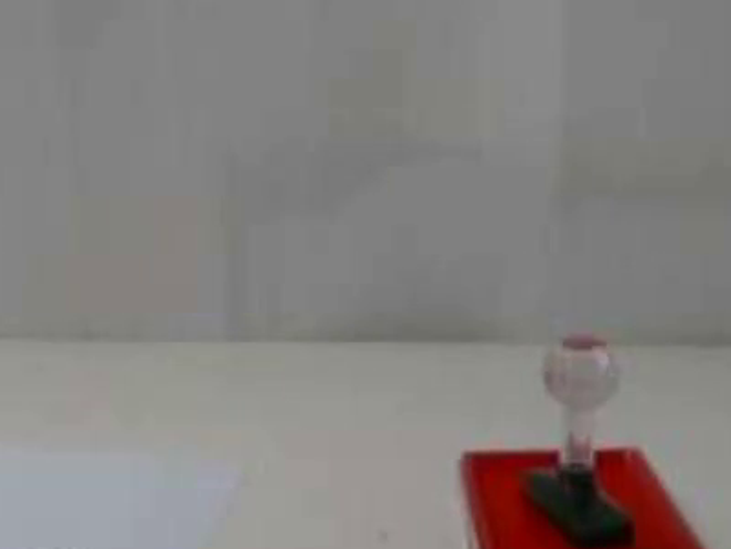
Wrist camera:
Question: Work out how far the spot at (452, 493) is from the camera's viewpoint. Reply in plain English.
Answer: Judging by eye, the spot at (452, 493) is 45.2 cm from the camera.

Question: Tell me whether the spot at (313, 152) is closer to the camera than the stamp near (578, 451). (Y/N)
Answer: N.

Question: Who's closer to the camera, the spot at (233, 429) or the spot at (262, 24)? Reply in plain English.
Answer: Between the spot at (233, 429) and the spot at (262, 24), the lens is nearest to the spot at (233, 429).

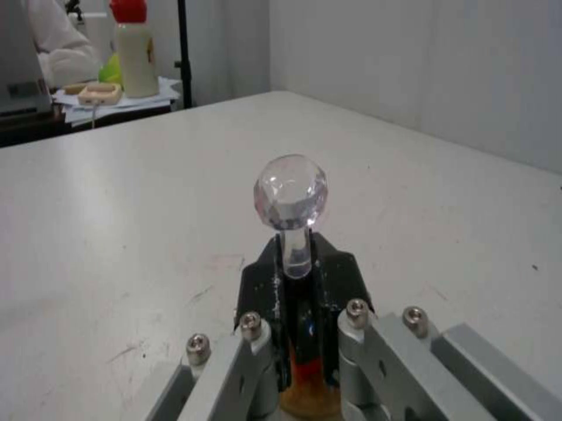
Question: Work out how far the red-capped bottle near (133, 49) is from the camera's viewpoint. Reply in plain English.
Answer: Judging by eye, the red-capped bottle near (133, 49) is 70.3 cm from the camera.

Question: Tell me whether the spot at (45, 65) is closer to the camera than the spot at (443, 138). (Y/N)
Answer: N.

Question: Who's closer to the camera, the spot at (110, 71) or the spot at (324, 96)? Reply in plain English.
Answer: Between the spot at (110, 71) and the spot at (324, 96), the lens is nearest to the spot at (324, 96).

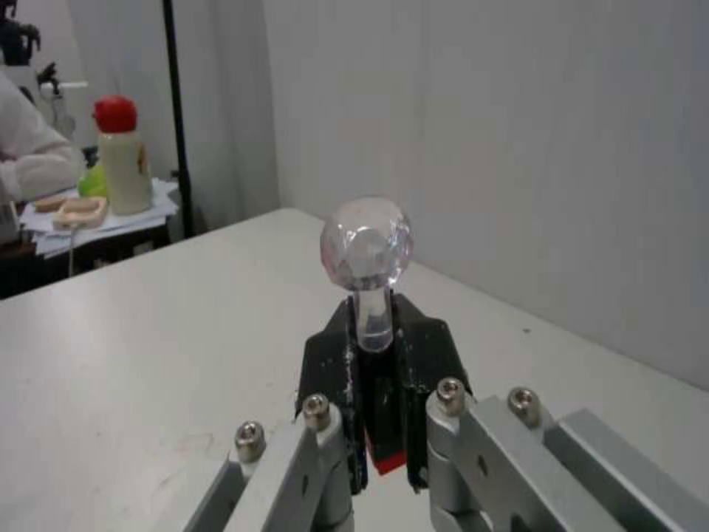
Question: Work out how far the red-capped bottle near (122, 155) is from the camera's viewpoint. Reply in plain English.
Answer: Judging by eye, the red-capped bottle near (122, 155) is 77.1 cm from the camera.

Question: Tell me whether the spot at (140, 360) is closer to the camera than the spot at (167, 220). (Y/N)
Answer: Y.

